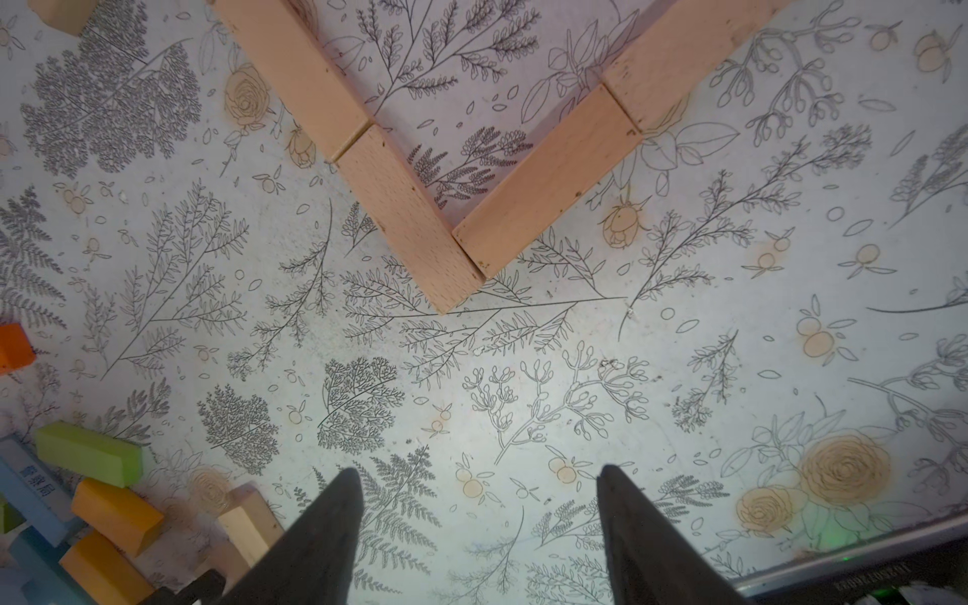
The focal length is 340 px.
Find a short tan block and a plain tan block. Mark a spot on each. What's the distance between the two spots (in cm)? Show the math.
Short tan block: at (284, 51), depth ≈ 16.4 cm
Plain tan block: at (596, 135), depth ≈ 15.0 cm
Offset in the image plane ≈ 15.3 cm
Depth offset = 16.4 - 15.0 = 1.4 cm
Distance = sqrt(offset in the image plane^2 + depth offset^2) = sqrt(15.3^2 + 1.4^2) = 15.4 cm
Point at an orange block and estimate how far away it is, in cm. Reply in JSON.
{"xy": [112, 509], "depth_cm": 24.7}
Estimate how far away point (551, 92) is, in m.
0.163
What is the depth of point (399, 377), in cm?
20.7
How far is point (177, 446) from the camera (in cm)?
24.7
